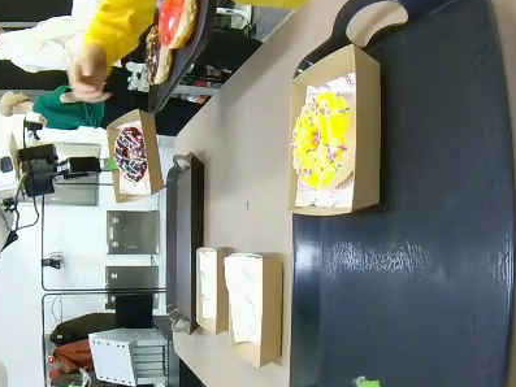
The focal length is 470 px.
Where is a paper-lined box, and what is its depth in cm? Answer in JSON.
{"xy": [252, 274], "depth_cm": 62.5}
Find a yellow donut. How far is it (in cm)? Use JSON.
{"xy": [324, 127], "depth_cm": 40.8}
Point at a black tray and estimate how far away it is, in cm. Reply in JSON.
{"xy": [402, 304], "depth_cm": 35.8}
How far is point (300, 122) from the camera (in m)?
0.448
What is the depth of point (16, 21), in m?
3.949
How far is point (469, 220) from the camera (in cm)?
28.5
